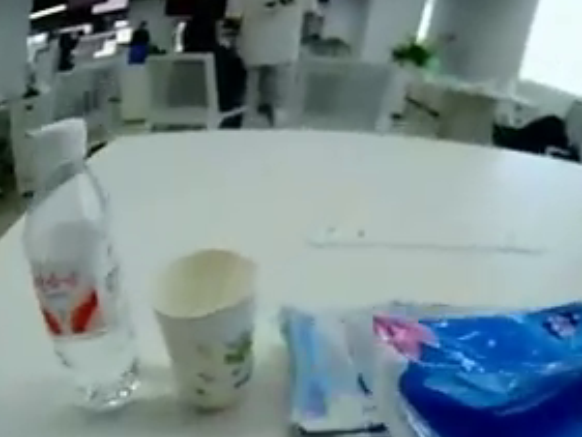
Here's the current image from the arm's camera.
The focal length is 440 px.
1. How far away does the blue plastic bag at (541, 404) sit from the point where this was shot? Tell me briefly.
Depth: 4.7 in.
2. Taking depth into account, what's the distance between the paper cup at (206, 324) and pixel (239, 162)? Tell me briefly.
Looks like 22.4 in.
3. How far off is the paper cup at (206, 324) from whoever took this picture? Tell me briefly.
That's 9.0 in.
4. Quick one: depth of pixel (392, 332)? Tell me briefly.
About 5.9 in from the camera.
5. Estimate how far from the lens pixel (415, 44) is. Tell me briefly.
133.1 in, roughly.
